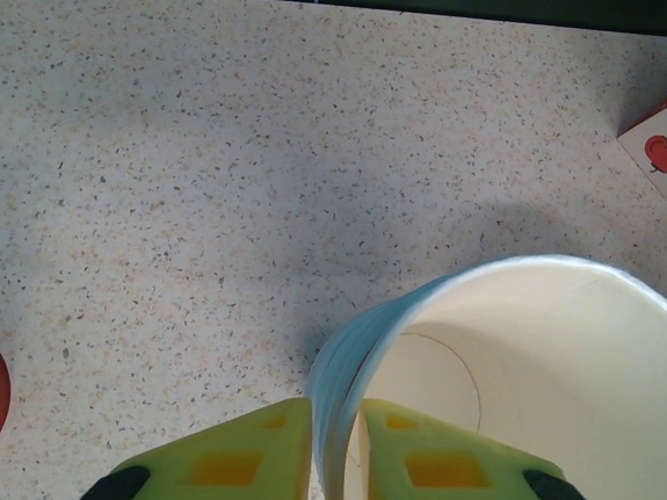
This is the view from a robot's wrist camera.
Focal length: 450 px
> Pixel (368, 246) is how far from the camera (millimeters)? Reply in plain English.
The distance from the camera to pixel (368, 246) is 298 millimeters.
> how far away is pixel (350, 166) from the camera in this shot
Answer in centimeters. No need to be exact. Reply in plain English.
Seen from the camera, pixel (350, 166) lies at a depth of 31 centimeters.
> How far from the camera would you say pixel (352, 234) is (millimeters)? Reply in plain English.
The estimated depth of pixel (352, 234) from the camera is 298 millimeters.
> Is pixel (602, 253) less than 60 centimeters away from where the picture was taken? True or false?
True.
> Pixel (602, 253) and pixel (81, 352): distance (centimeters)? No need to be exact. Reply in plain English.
Straight-line distance, pixel (602, 253) to pixel (81, 352): 35 centimeters.
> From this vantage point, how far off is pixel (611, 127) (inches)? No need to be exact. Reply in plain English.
The estimated depth of pixel (611, 127) from the camera is 14 inches.
